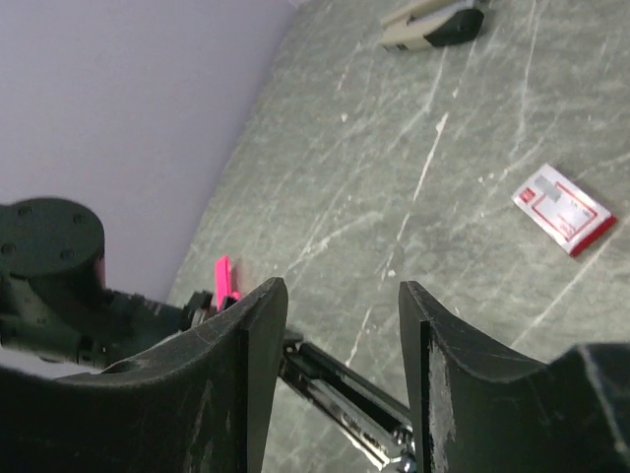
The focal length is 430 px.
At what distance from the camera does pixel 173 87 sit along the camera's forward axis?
789mm

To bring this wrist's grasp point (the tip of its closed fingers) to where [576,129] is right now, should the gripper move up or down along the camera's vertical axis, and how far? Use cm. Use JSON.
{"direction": "up", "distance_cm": 10.2}

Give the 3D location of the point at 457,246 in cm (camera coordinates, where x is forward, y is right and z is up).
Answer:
(36.5, 12.5, -0.9)

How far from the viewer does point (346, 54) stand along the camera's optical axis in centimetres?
63.8

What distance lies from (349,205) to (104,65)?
0.503 m

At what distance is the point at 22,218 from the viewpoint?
0.855ft

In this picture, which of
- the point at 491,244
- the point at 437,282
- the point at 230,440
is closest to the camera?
the point at 230,440

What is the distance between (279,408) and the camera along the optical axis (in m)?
0.471

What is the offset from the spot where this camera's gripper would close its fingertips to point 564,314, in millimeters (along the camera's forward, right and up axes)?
(128, 162, -36)

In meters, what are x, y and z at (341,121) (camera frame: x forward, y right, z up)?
(0.581, 0.037, 0.156)

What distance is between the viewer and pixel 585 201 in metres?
0.281

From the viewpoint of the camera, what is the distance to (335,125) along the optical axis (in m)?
0.588

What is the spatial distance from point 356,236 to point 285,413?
0.665 feet

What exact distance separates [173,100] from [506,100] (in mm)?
607

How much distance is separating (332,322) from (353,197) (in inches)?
5.81

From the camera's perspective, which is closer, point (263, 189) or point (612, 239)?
point (612, 239)

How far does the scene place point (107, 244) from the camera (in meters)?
0.767

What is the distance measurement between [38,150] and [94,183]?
87 millimetres

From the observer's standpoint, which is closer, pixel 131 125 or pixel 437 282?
pixel 437 282

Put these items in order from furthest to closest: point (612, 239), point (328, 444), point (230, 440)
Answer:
point (328, 444) > point (612, 239) > point (230, 440)

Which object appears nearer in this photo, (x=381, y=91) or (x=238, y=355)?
(x=238, y=355)

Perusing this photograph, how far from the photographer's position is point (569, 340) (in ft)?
0.881

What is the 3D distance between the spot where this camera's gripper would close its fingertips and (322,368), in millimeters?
214

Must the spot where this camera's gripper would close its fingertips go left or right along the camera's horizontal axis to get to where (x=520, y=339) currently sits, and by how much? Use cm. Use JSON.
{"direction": "right", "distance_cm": 13.8}

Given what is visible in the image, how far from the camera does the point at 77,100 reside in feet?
2.339

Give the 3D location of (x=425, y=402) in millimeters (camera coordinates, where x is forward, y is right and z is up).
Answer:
(90, 24, -36)

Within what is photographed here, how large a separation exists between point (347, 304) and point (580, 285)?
22.8 cm
